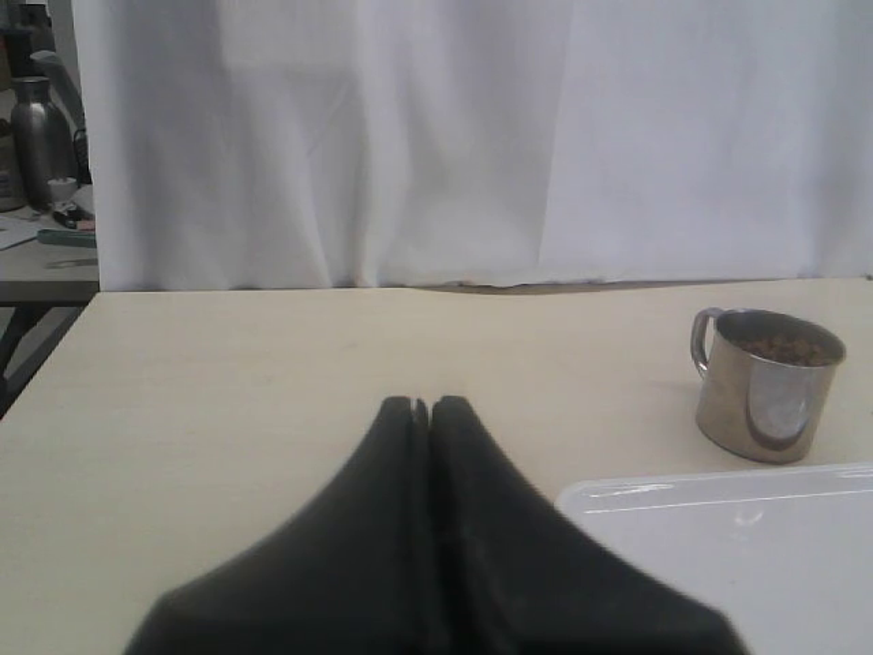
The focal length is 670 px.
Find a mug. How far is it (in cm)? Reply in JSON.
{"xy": [768, 369], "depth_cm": 43.5}
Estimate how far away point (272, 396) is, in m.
0.519
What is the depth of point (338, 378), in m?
0.543
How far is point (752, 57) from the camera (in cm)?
63.3
